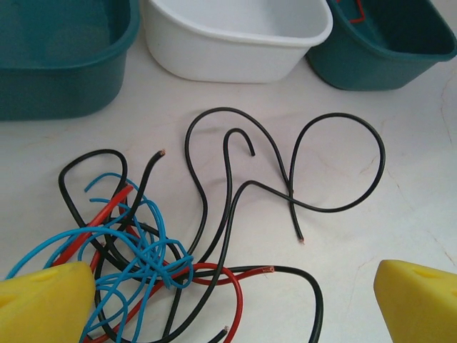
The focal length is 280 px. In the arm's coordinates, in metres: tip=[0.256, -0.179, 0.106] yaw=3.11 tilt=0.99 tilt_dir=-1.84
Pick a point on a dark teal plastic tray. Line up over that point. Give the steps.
Dark teal plastic tray: pixel (64, 48)
Going straight down, the gripper lands at: (183, 297)
Gap right in the image ≈ -0.108 m
Gap up in the image ≈ 0.174 m
Image right, in the arm's axes = (cos(yaw), sin(yaw)) = (cos(3.11), sin(3.11)) = (-1.000, 0.032)
Image up, in the arm's axes = (-sin(yaw), cos(yaw)) = (-0.032, -1.000)
Move = gap right × image right + gap up × image up = -0.108 × (-1.000, 0.032) + 0.174 × (-0.032, -1.000) = (0.102, -0.177) m
New position = tip + move = (0.256, -0.179) + (0.102, -0.177) = (0.358, -0.356) m
Length of the move = √(0.102² + (-0.177)²) = 0.204 m
Lined up to begin with (within 0.02 m)? 0.204 ≥ 0.02, so no
